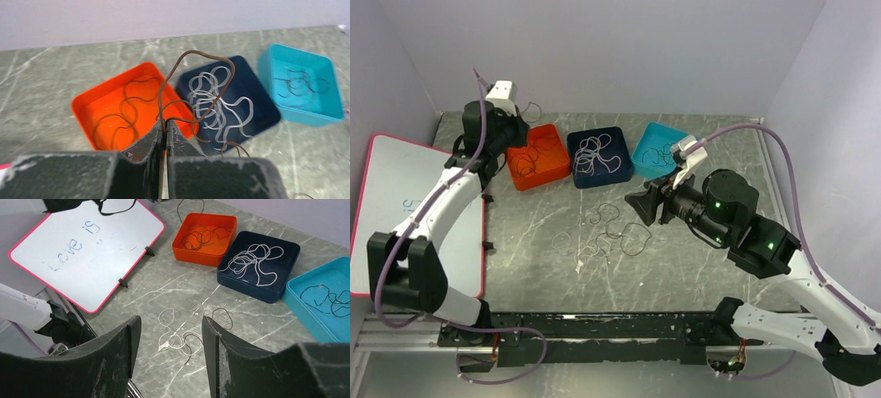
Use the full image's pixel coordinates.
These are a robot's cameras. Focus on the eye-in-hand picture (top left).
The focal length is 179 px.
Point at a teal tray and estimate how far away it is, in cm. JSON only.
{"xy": [313, 118], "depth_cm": 41.8}
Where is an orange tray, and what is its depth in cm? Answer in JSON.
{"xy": [82, 103], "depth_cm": 36.0}
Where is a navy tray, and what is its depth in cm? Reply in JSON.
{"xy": [255, 116], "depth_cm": 43.4}
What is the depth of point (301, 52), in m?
0.477
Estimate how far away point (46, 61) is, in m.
0.407
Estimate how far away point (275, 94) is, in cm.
47.2
